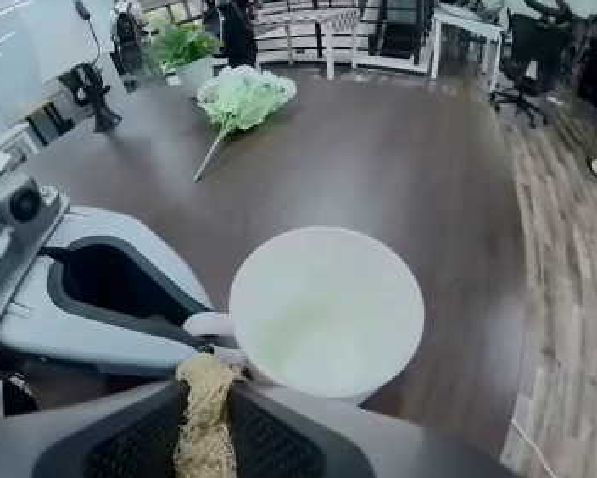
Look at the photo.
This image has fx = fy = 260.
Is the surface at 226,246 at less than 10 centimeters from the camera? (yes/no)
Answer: No
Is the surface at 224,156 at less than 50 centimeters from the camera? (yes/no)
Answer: Yes
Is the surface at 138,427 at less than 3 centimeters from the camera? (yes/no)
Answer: No
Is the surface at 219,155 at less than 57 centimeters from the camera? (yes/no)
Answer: Yes
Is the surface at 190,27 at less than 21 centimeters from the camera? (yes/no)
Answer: No
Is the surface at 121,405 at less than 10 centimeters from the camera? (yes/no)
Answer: Yes
